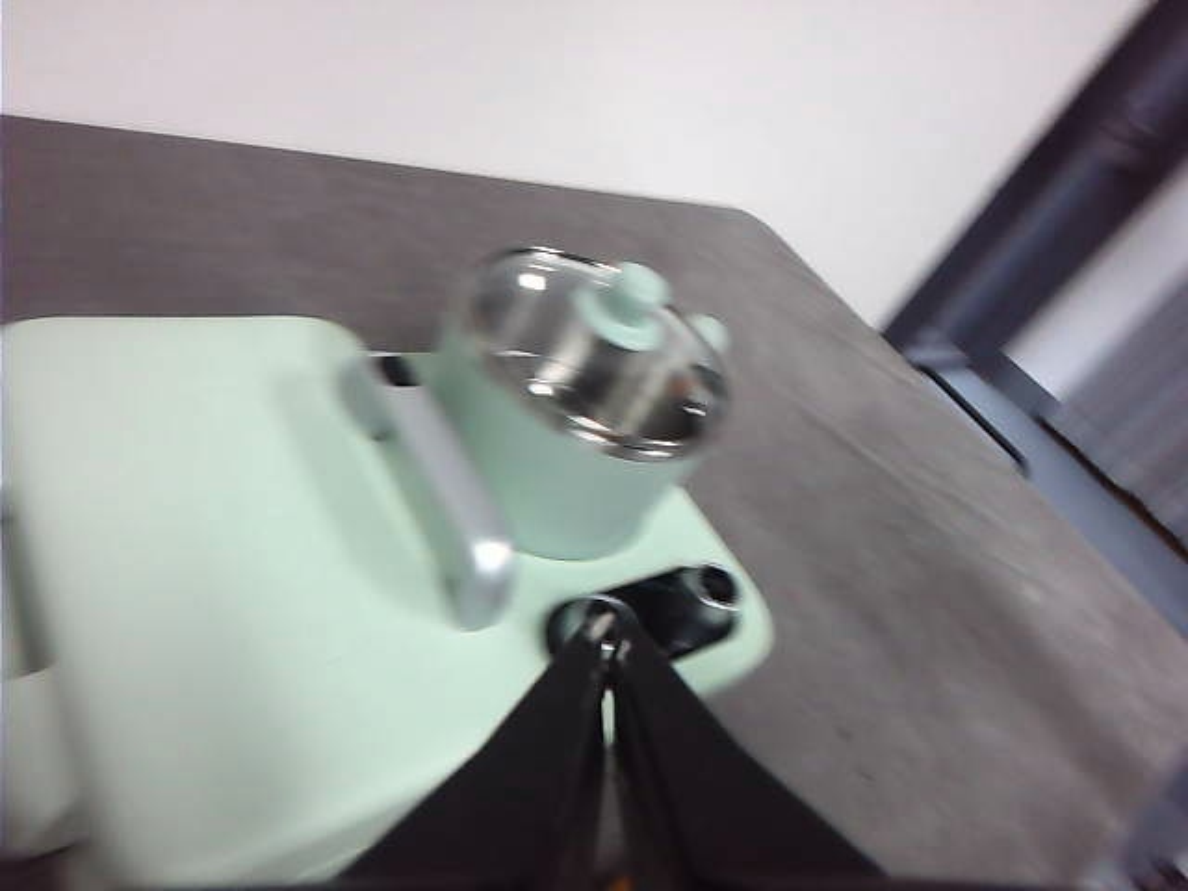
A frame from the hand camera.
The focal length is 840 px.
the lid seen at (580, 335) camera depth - 43.0cm
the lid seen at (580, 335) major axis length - 14.8cm
